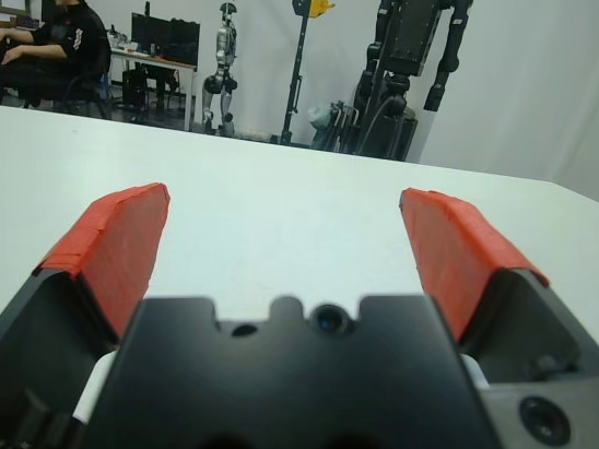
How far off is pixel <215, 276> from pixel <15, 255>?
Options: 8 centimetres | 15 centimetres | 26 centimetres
15 centimetres

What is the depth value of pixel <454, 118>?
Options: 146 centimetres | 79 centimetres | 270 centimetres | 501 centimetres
270 centimetres

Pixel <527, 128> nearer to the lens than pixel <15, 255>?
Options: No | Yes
No

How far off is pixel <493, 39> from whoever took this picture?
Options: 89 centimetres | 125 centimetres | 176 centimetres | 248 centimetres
248 centimetres

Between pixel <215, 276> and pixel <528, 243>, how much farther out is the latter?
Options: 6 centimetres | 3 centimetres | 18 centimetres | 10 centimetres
18 centimetres

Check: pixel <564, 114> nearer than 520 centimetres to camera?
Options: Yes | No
Yes

